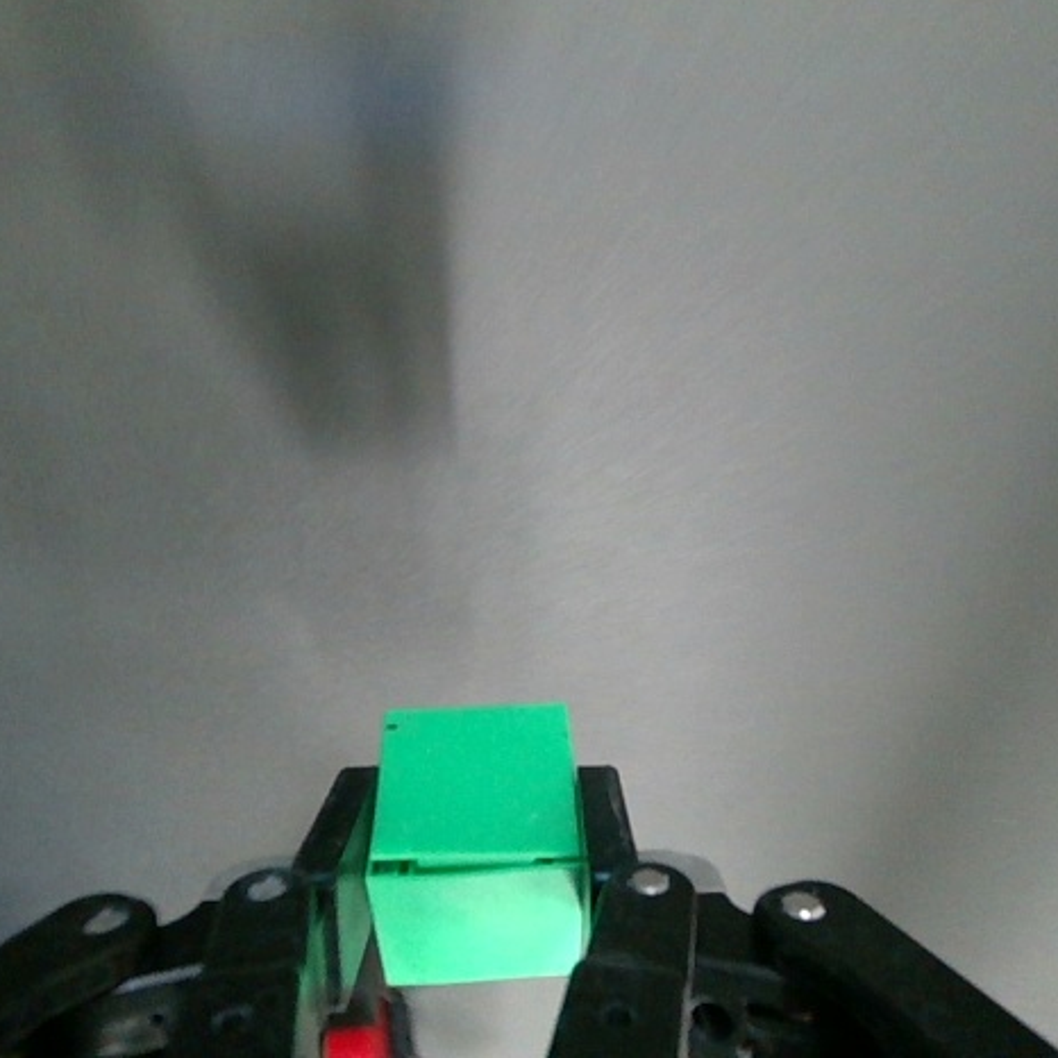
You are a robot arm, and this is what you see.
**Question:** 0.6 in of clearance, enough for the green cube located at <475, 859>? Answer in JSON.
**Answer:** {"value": false}

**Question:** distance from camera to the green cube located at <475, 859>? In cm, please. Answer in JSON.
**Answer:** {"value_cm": 13.6}

